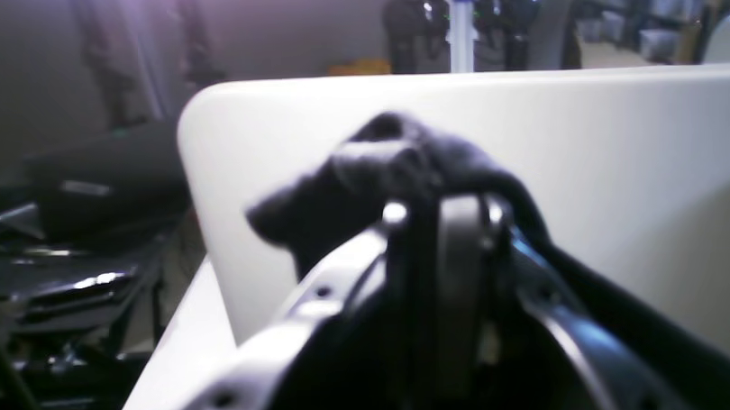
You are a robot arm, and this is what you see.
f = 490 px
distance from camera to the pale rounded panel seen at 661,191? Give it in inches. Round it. 19 in.
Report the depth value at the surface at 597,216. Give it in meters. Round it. 0.51 m.
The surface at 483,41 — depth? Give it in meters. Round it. 1.30 m.
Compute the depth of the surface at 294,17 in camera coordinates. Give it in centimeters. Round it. 137 cm.
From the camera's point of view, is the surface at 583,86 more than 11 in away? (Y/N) Y.
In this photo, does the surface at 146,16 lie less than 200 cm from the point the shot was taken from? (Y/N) Y.
